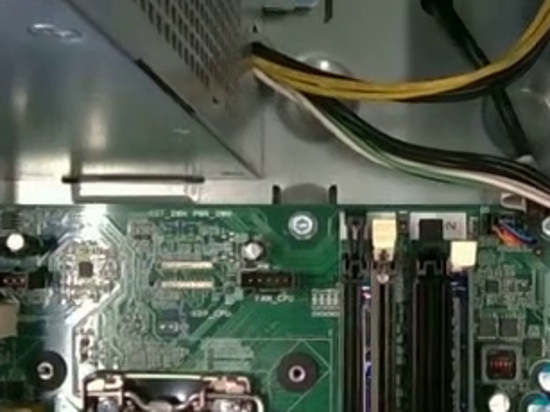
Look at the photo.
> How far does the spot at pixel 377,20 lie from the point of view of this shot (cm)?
22.1 cm
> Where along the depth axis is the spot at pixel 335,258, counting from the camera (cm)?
20.7 cm
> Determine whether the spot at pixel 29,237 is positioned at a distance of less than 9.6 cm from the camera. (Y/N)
N
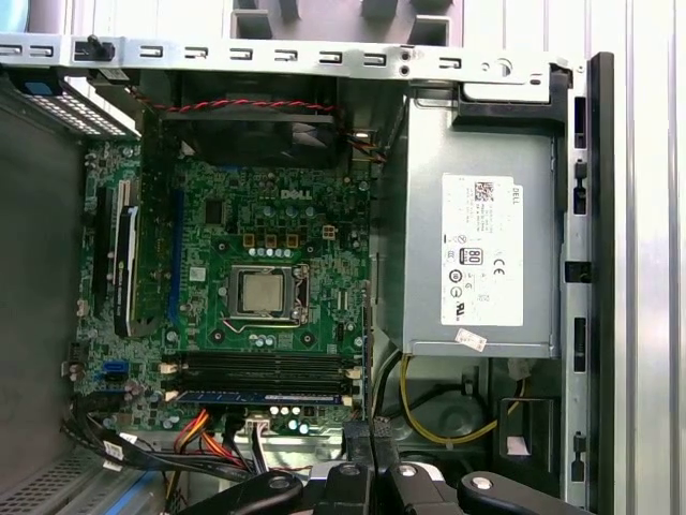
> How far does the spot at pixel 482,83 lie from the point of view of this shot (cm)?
21.1 cm
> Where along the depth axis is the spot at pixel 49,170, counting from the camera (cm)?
32.3 cm
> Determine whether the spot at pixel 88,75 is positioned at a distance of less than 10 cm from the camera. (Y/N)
N
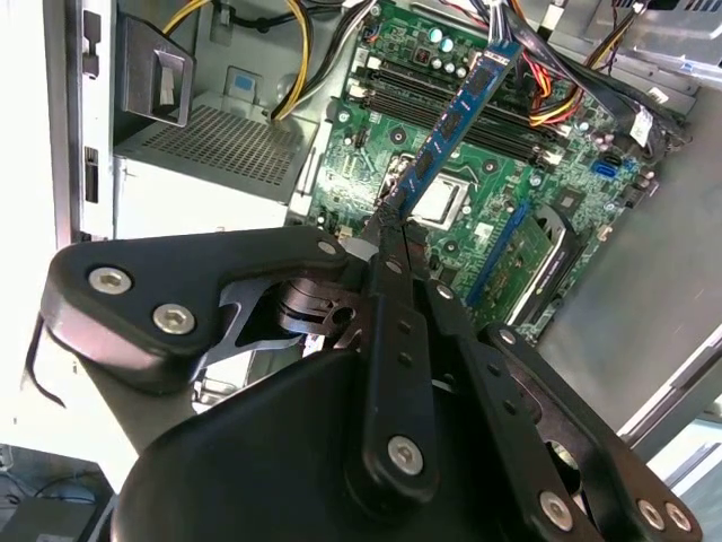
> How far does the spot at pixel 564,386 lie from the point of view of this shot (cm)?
10.8 cm
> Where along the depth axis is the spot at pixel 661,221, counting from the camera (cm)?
32.1 cm
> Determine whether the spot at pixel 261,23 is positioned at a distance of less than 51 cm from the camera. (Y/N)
Y
